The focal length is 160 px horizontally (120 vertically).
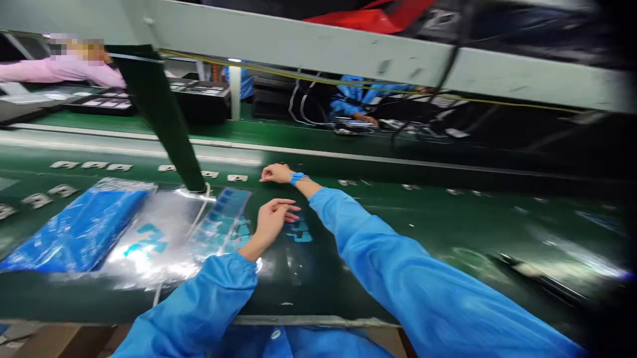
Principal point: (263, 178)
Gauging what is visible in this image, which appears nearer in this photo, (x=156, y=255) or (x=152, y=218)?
(x=156, y=255)

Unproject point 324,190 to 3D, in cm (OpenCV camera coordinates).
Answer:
(15.2, 4.1, 38.9)

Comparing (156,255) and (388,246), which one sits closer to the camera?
(388,246)

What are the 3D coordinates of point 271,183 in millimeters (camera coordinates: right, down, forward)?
(28, 25, 575)

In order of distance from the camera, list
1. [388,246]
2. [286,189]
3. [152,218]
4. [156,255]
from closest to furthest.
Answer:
[388,246]
[156,255]
[152,218]
[286,189]

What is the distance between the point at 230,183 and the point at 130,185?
0.971 ft

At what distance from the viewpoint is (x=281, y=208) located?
0.371 metres

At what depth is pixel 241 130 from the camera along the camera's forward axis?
1143mm

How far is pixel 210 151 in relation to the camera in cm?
121.0

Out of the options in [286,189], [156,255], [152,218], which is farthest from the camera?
[286,189]

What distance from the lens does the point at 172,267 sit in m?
0.329

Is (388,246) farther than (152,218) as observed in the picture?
No

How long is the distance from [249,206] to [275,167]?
183mm

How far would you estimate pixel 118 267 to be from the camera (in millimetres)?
324

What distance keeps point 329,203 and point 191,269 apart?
1.155ft

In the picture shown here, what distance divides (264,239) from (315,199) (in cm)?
17.1

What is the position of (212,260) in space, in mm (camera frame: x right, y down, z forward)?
(-104, 218, 312)

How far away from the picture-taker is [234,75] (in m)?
0.718

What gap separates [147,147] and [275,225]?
628mm

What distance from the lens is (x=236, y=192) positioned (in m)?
0.508

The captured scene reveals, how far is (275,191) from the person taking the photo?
55.2 cm

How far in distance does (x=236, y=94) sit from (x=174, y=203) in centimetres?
76.7

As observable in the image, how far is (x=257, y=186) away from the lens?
55.8cm
